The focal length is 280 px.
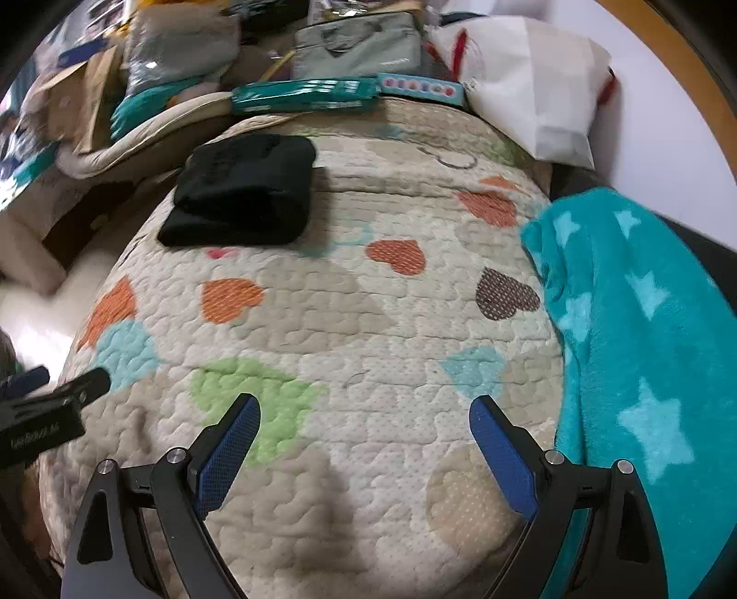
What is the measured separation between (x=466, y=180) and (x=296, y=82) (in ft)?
1.54

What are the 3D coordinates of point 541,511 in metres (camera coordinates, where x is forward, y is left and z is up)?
(0.048, -0.044, -0.049)

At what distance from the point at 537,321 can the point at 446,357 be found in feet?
0.38

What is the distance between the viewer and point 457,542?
0.409 ft

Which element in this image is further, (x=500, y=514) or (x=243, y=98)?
(x=243, y=98)

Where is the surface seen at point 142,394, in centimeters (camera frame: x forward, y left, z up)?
(16.3, 17.3, -6.0)

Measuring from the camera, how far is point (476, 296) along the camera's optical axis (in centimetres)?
26.4

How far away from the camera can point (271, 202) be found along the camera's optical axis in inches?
9.41

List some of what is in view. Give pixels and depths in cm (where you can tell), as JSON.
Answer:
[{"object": "teal star blanket", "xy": [636, 350]}, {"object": "heart-patterned quilt", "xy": [369, 323], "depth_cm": 23.5}, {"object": "white bag", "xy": [535, 102], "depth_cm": 34.5}, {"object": "grey laptop bag", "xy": [359, 46]}]

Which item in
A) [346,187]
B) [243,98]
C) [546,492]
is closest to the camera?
[546,492]

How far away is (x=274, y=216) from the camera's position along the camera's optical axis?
252 mm

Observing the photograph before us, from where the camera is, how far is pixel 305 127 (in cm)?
50.0

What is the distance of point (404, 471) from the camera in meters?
0.16

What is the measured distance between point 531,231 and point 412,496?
300mm

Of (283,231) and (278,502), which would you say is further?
(283,231)

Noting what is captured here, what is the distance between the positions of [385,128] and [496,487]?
0.63 meters

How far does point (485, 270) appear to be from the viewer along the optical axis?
0.29 m

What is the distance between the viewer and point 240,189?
0.759ft
